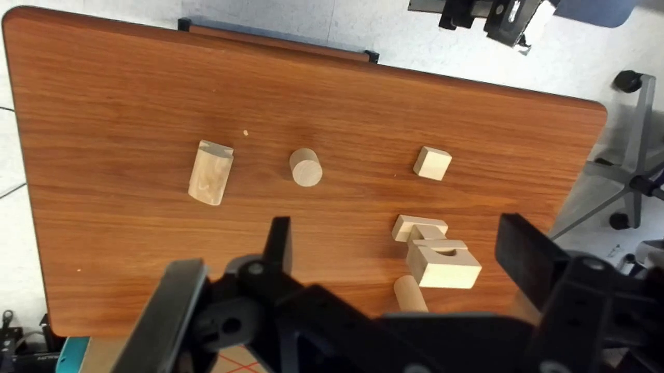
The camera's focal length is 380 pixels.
1. Width across the pale rectangular block at pixel (434,159), please.
Roughly 1.3 inches.
2. Need depth of the pale rectangular block at pixel (434,159) from the camera.
Its depth is about 15.8 inches.
